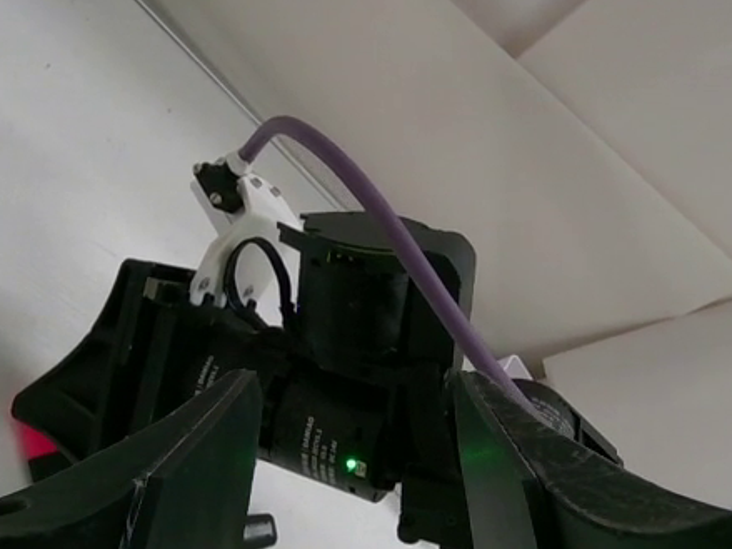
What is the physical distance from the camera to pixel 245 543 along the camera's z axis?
43.9 cm

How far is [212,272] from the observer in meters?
0.287

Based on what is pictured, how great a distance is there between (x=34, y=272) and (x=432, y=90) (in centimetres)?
45.3

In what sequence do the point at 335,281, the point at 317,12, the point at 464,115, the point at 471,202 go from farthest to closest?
the point at 471,202
the point at 464,115
the point at 317,12
the point at 335,281

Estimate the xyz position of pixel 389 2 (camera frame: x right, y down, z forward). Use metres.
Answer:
(0.023, -0.259, 0.635)

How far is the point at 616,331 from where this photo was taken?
1035mm

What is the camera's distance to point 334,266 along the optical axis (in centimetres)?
24.5

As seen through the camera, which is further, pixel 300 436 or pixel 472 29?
pixel 472 29

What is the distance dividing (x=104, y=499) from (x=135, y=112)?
20.56 inches

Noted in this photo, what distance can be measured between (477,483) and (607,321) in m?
0.964

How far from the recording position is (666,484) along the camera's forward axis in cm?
87.5

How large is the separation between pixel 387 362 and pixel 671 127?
0.619 m

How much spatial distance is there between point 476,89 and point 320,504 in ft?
1.478

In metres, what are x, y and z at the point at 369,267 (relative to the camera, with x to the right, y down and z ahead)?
(0.001, -0.002, 0.242)

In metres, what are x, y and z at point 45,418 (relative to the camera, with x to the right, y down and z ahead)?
(-0.163, 0.073, 0.330)

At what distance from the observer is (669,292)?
95.6 centimetres

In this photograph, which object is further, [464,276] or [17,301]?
[17,301]

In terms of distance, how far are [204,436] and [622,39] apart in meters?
0.673

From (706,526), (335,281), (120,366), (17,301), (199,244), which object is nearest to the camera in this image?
(706,526)

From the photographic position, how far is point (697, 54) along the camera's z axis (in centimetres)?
66.5

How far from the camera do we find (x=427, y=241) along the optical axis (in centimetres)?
24.9

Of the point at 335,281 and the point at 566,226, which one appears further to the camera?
the point at 566,226

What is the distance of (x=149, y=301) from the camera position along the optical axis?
0.297 meters
